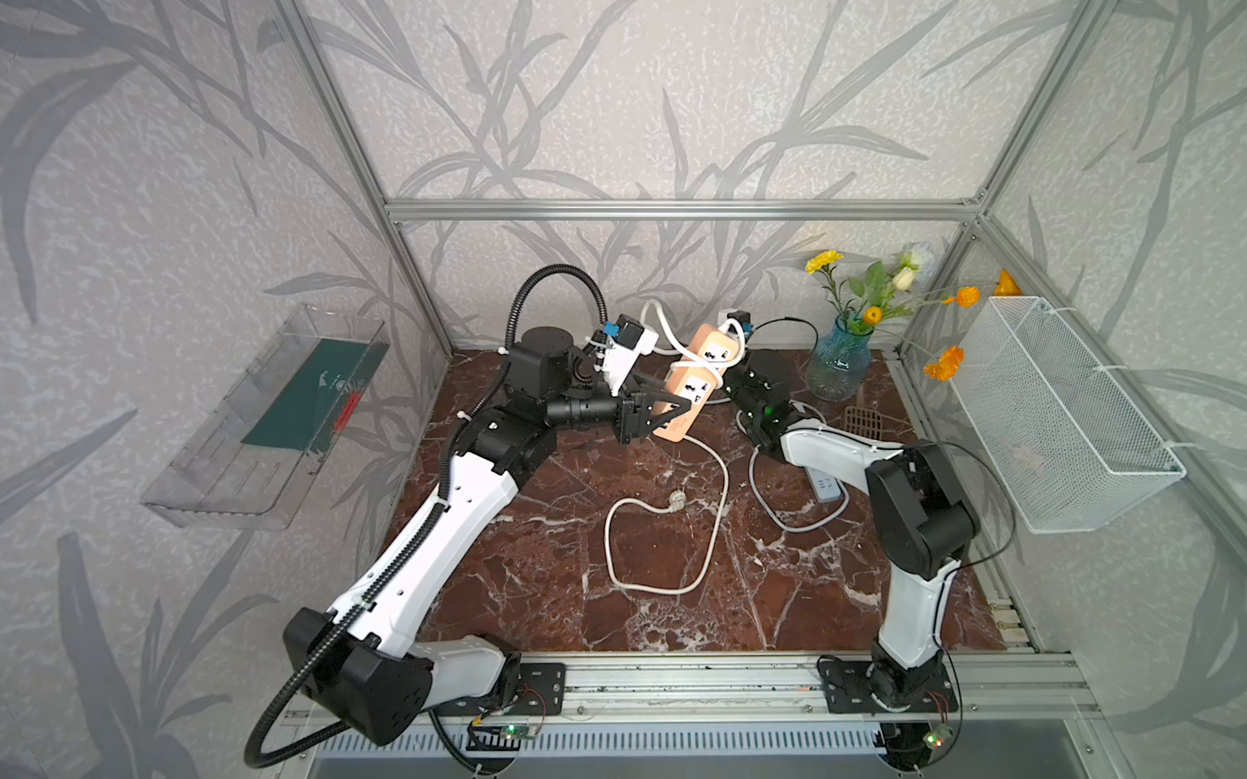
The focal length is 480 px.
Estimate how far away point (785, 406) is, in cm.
76.1
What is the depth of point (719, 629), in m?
0.81
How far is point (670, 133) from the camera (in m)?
0.87
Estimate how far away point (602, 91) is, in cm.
81.9
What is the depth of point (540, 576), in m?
0.87
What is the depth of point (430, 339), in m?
1.20
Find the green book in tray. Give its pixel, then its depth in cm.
(310, 408), 68.6 cm
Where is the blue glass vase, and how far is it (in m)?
(839, 363), 1.048 m
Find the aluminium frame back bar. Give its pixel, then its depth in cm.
(940, 211), 96.2 cm
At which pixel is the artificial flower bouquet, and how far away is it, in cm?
(864, 304), 101.8 cm
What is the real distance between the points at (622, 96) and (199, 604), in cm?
95.6
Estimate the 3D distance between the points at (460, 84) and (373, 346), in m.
0.47
